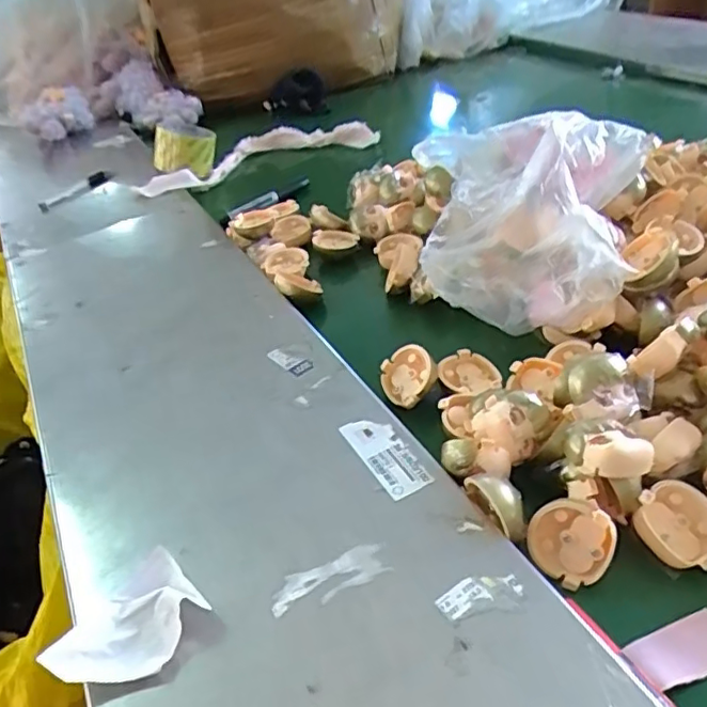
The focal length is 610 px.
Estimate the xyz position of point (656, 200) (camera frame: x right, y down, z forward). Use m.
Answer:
(0.268, -0.136, 0.544)

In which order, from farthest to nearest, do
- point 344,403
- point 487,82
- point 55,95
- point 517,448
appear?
point 487,82
point 55,95
point 344,403
point 517,448

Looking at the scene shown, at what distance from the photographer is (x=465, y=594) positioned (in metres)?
0.337

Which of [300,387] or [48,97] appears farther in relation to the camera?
[48,97]

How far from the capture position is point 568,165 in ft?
1.634

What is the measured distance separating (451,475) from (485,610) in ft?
0.312

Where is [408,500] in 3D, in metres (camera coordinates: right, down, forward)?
(0.035, 0.094, 0.393)

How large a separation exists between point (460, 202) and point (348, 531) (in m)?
0.317

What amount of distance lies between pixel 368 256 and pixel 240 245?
0.163m

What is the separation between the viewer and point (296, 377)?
50.2 centimetres

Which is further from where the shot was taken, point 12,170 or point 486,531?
point 12,170

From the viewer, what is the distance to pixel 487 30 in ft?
4.099

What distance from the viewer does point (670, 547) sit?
364mm

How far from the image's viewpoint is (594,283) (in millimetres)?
470

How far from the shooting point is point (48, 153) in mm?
1020

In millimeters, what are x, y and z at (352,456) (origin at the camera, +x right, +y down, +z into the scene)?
(0, 72, 427)

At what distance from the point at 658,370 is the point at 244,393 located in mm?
310

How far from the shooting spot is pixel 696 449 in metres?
0.382

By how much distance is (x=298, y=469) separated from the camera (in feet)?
1.410

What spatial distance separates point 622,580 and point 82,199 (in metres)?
0.797

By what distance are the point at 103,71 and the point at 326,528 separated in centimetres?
95.7

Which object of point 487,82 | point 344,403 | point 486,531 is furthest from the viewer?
point 487,82

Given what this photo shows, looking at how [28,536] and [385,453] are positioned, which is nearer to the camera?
[385,453]
